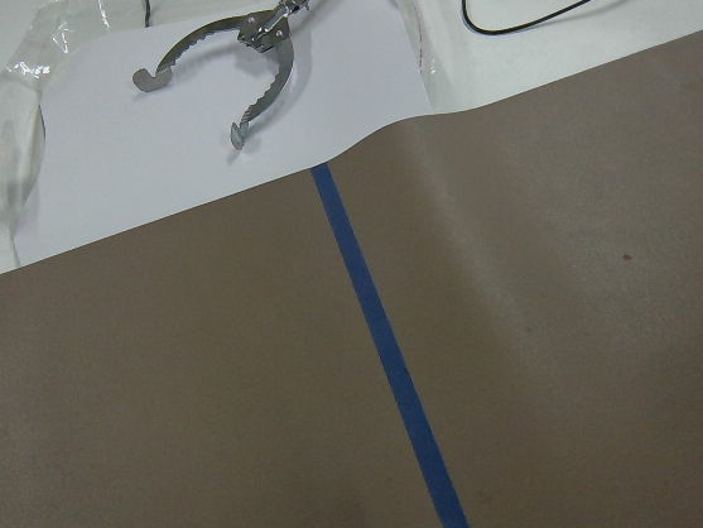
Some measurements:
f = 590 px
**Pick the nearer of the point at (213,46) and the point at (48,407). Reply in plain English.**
the point at (48,407)

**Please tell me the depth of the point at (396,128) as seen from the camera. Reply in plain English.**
Around 33.5 centimeters.

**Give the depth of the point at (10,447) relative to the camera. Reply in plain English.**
Roughly 27.7 centimeters.

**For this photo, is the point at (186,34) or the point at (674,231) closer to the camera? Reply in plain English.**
The point at (674,231) is the nearer one.

